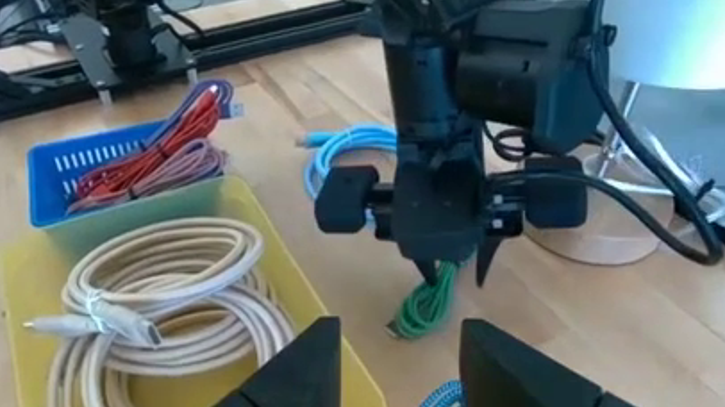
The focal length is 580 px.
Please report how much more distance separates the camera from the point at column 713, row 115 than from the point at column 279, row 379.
237.3 cm
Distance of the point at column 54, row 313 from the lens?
44.3 cm
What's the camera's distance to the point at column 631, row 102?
48.1 cm
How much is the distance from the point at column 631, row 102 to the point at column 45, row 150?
50.4 cm
